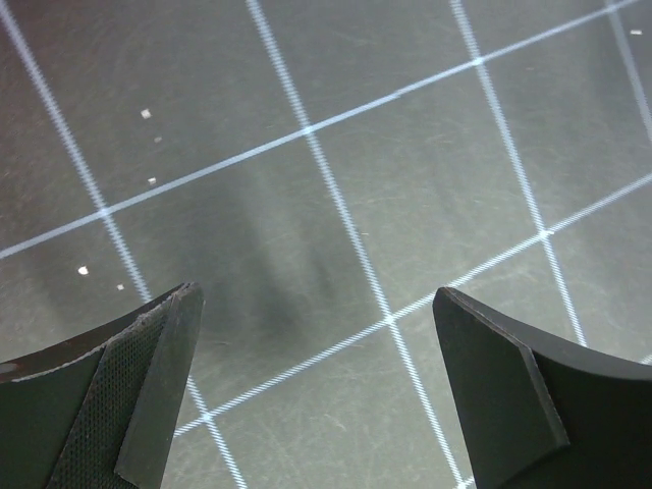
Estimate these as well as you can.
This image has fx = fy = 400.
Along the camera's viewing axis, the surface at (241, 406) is 19.6 centimetres out.
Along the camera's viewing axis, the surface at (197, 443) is 19.1 centimetres out.
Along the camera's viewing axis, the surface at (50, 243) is 17.5 centimetres out.
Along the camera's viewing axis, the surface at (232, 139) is 19.3 centimetres out.
